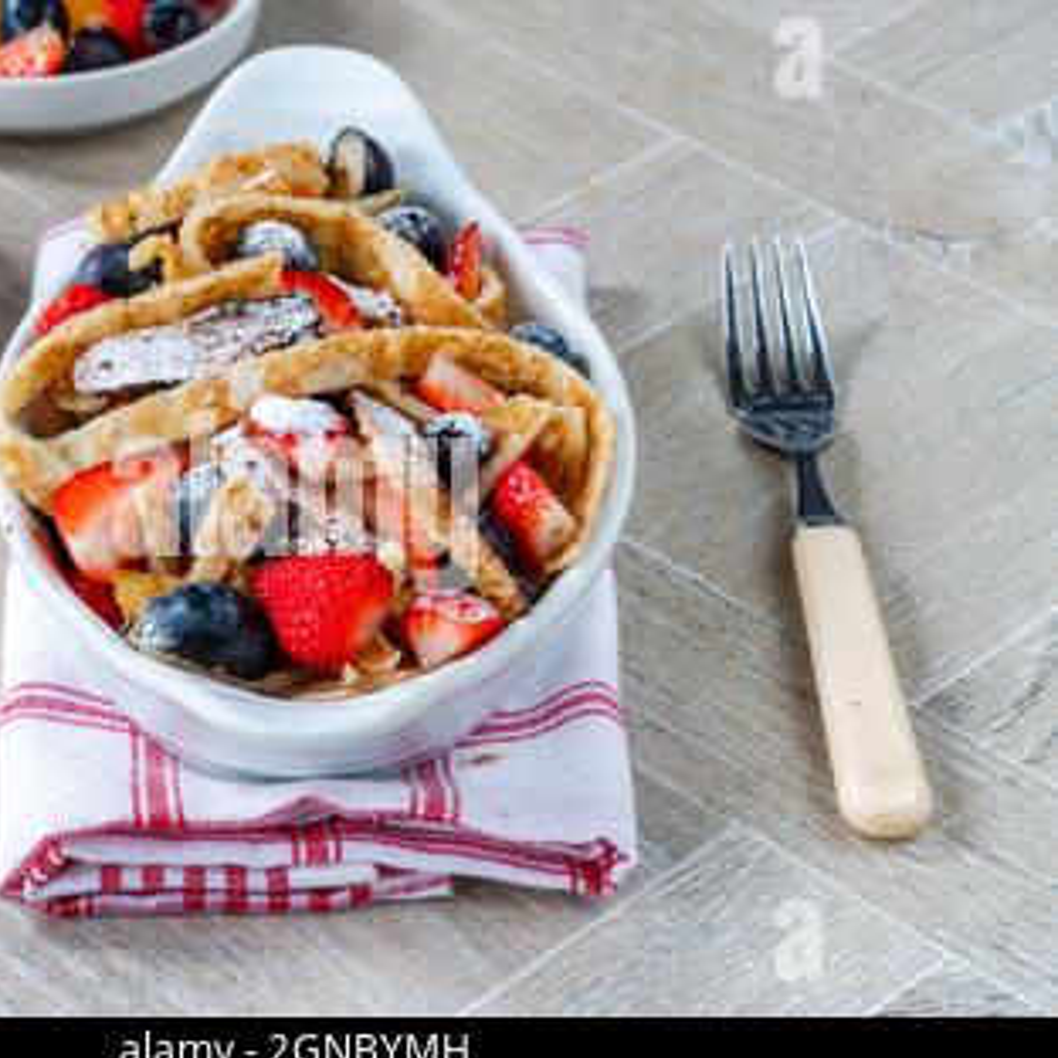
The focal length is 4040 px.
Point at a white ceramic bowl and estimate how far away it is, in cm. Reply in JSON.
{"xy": [418, 700], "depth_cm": 70.8}
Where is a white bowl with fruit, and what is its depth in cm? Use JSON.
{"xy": [174, 632], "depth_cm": 71.1}
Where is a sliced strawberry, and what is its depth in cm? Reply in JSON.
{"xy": [323, 605], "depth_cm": 71.7}
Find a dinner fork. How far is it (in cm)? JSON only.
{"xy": [825, 544], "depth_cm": 79.5}
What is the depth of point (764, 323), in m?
0.874
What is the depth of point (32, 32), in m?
0.944
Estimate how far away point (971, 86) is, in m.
0.984
